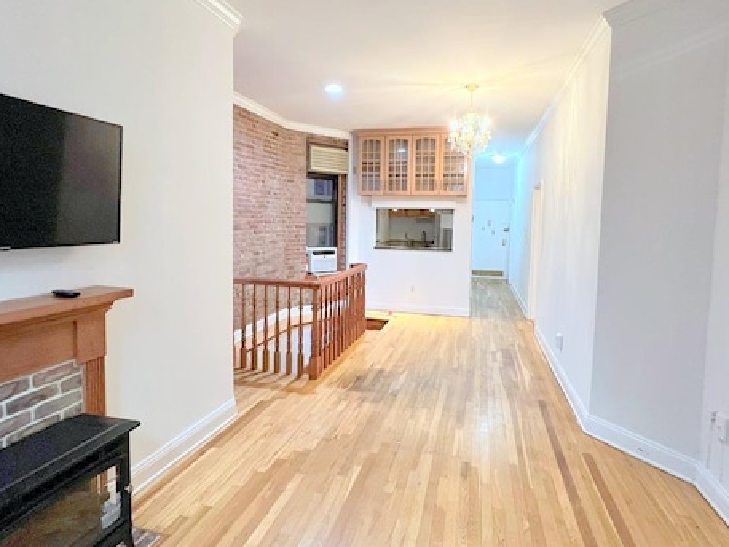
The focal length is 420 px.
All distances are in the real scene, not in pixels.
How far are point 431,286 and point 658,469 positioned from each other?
4178 mm

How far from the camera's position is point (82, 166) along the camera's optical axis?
1.65 m

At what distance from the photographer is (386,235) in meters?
6.64

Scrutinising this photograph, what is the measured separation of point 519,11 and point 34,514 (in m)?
3.32

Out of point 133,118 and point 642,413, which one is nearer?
point 133,118

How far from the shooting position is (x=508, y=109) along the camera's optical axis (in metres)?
4.83

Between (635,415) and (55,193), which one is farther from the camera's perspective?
(635,415)

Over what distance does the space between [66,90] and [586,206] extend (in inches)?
124

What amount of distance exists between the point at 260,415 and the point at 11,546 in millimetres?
1760

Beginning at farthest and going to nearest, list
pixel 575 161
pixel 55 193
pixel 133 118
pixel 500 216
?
pixel 500 216, pixel 575 161, pixel 133 118, pixel 55 193

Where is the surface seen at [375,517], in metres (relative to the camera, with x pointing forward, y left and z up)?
(2.08, -0.06, -1.14)

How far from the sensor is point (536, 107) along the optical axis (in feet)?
15.6

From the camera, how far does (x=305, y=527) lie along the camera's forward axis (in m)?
2.02

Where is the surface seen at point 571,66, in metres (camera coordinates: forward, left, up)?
(3.38, -1.75, 1.75)

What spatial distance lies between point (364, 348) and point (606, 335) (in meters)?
2.68

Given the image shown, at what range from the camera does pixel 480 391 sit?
3.61 meters

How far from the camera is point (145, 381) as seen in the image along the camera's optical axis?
225cm

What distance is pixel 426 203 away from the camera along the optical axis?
628 cm

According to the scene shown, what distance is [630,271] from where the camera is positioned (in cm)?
251

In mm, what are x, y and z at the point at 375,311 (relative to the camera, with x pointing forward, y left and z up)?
(6659, -193, -572)

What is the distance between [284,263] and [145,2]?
4035mm

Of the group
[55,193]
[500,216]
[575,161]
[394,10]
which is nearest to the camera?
[55,193]

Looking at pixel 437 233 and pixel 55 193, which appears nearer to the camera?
pixel 55 193
